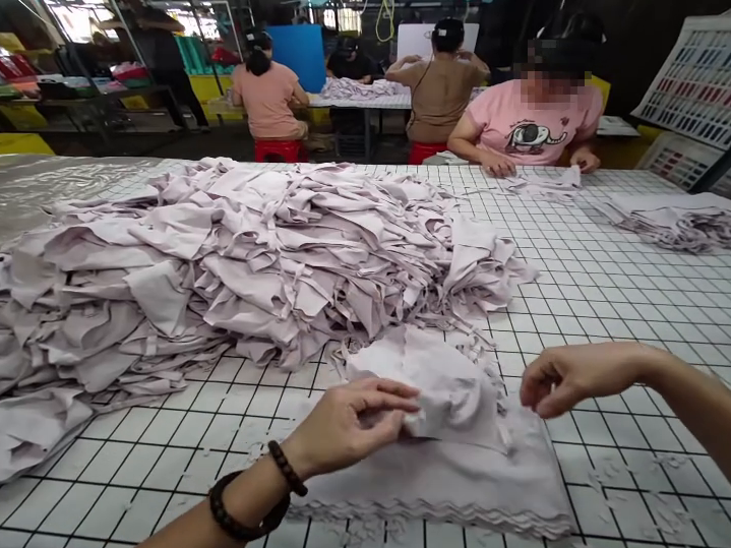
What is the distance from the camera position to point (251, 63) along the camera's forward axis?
172.1 cm

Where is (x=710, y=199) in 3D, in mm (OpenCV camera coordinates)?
(883, -256, 770)

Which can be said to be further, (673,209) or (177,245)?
(673,209)

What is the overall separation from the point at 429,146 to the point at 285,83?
101.9 cm

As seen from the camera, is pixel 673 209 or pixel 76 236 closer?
pixel 76 236

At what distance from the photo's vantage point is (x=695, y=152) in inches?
40.47

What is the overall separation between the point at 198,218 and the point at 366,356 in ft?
1.241

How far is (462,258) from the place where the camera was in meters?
0.563

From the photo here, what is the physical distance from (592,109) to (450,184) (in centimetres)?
59.1

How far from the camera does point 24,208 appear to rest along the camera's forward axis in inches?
36.80

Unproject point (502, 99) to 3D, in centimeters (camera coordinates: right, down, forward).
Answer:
(47.1, -80.3, 99.4)

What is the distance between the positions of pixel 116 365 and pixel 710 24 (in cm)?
196.6

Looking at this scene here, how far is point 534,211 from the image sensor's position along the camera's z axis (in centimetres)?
87.1

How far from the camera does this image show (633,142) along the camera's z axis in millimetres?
1370

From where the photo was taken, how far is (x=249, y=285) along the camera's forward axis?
1.546 ft

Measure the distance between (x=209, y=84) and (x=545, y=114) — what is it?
12.743ft

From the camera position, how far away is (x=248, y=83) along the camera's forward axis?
5.683 feet

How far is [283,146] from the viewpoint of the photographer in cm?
210.9

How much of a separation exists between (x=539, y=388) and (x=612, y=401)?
167mm

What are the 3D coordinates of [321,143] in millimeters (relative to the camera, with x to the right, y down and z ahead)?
(-417, -1629, 2788)
